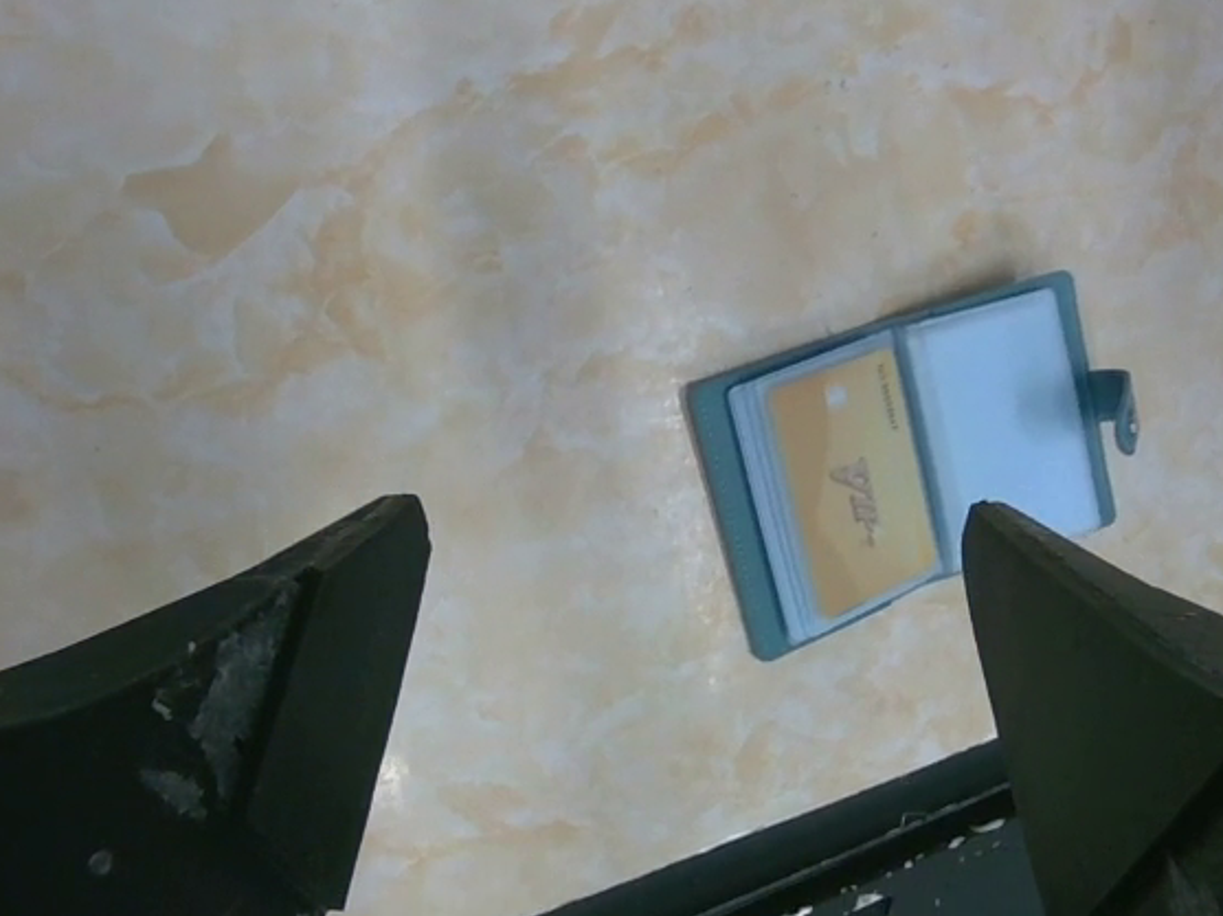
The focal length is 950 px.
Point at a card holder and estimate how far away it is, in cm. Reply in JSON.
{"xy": [1004, 398], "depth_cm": 35.3}
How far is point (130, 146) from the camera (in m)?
0.254
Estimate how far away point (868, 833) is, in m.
0.373
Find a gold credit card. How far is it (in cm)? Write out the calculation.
Position in the image: (837, 409)
Opposite edges: (828, 369), (884, 593)
Size in the image = sqrt((884 - 828)^2 + (593 - 369)^2) = 231 px
Real size ≈ 8.6 cm
Depth = focal length * real size / size in the image = 950 * 8.6 / 231 = 35.4 cm
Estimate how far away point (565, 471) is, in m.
0.309
